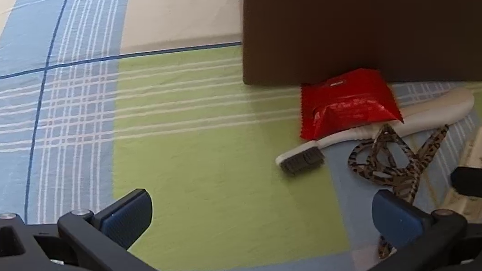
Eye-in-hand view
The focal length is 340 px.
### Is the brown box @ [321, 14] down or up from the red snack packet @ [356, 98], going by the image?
up

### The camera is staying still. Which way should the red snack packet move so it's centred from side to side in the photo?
left

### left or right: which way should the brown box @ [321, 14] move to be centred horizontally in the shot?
left

